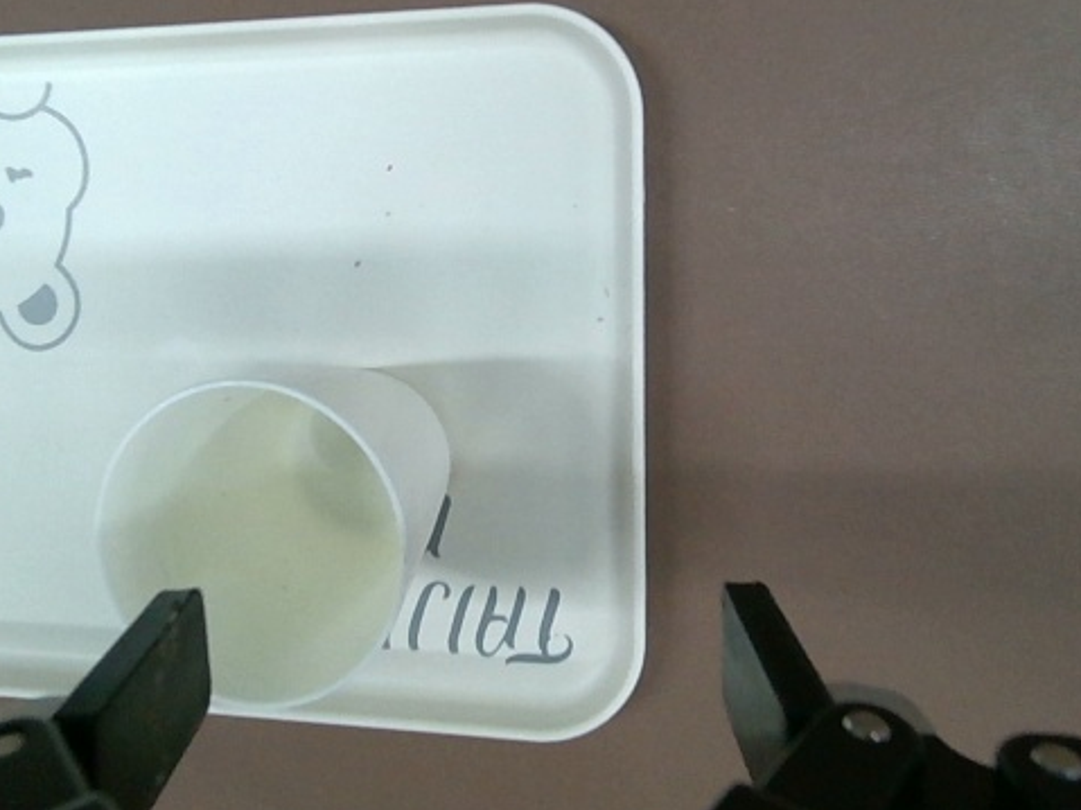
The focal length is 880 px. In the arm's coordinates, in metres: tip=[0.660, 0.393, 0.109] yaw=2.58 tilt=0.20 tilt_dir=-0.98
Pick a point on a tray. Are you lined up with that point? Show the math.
Tray: at (362, 168)
Spot straight below the gripper: (548, 464)
Offset right in the picture ≈ -0.059 m
Offset up in the picture ≈ 0.093 m
Picture right, in the arm's axes = (cos(yaw), sin(yaw)) = (cos(2.58), sin(2.58)) = (-0.846, 0.533)
Picture up, in the arm's axes = (-sin(yaw), cos(yaw)) = (-0.533, -0.846)
Move = offset right × picture right + offset up × picture up = -0.059 × (-0.846, 0.533) + 0.093 × (-0.533, -0.846) = (0.000, -0.110) m
Target = tip + move = (0.660, 0.393) + (0.000, -0.110) = (0.660, 0.283) m
Distance to move = √(0.000² + (-0.110)²) = 0.110 m
Lined up (within 0.02 m)? 0.110 ≥ 0.02, so no
